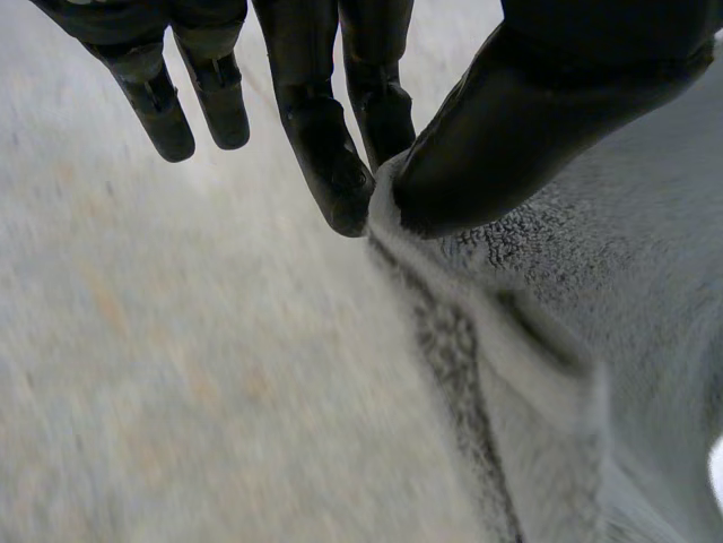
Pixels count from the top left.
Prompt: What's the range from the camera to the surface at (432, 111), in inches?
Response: 28.9 in

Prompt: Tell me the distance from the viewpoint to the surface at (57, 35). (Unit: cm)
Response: 65.1 cm

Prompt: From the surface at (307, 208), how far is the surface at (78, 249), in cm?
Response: 30.0 cm

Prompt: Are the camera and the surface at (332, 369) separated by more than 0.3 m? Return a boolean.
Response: true

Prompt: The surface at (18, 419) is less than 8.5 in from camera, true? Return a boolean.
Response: false

